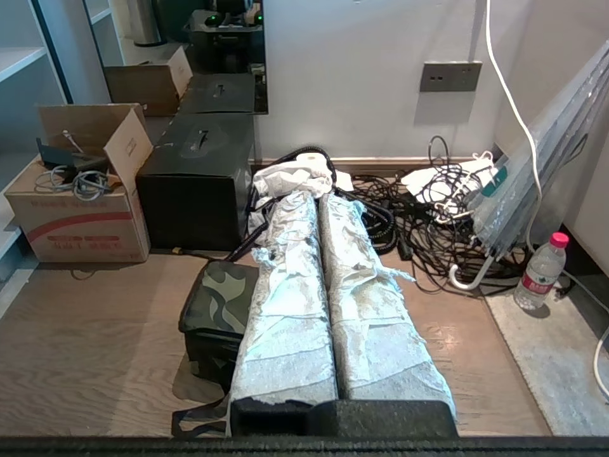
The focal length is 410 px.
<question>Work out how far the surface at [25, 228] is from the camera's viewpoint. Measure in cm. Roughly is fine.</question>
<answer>Roughly 101 centimetres.</answer>
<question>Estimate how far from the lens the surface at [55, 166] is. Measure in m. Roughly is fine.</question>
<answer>Roughly 1.04 metres.</answer>
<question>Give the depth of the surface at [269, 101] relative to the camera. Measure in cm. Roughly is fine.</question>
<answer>Roughly 129 centimetres.</answer>
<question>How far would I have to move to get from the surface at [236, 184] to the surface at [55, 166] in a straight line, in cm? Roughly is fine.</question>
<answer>Roughly 49 centimetres.</answer>
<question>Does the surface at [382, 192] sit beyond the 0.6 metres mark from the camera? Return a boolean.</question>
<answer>True</answer>
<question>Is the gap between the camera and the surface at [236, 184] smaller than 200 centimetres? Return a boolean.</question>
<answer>True</answer>
